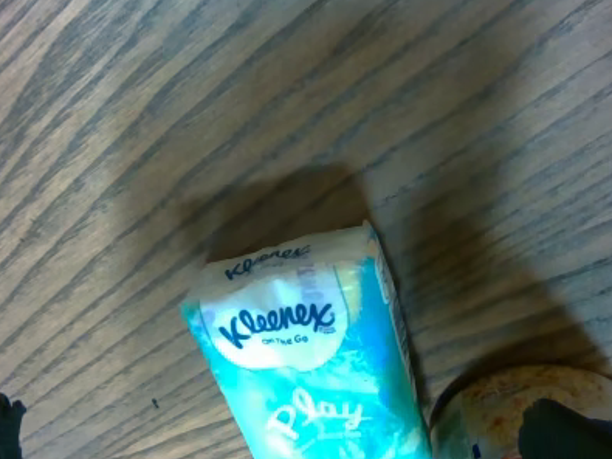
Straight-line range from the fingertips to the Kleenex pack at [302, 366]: 4cm.
